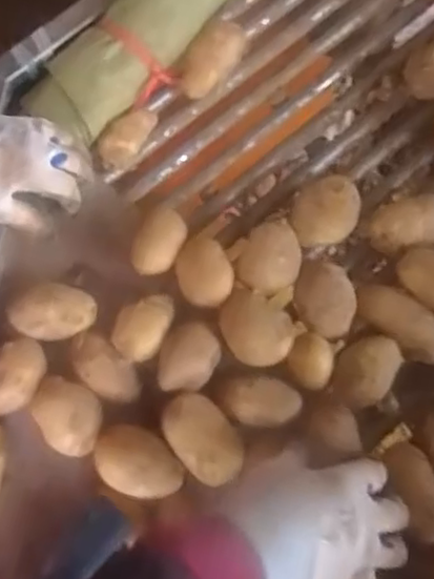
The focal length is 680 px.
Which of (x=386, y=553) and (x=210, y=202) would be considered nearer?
(x=386, y=553)

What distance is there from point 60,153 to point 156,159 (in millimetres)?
116

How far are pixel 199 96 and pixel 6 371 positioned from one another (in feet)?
1.056

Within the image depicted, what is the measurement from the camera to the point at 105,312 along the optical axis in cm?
63.8

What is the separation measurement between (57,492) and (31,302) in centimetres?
17.7

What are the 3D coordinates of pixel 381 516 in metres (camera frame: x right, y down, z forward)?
(0.116, 0.162, 0.520)

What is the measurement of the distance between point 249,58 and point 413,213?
0.234 meters

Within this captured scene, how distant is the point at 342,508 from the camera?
0.491m

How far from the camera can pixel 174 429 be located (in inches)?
22.52

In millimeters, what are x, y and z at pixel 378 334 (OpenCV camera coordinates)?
(140, 39, 629)

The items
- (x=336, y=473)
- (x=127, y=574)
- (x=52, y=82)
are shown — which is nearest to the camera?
(x=127, y=574)

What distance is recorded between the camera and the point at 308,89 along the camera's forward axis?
2.283ft

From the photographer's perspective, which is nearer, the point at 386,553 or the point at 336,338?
the point at 386,553

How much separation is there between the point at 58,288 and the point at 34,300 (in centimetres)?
2.4

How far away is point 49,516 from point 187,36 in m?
0.462

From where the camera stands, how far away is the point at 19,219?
58.7 centimetres

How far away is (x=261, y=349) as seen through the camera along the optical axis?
58.7cm

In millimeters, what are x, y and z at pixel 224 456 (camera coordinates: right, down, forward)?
(4, 137, 577)

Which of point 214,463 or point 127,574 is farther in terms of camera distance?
point 214,463

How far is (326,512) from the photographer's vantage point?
0.485 m

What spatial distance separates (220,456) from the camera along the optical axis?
574mm

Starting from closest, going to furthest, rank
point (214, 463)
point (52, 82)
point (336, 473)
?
point (336, 473)
point (214, 463)
point (52, 82)

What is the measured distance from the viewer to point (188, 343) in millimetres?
593
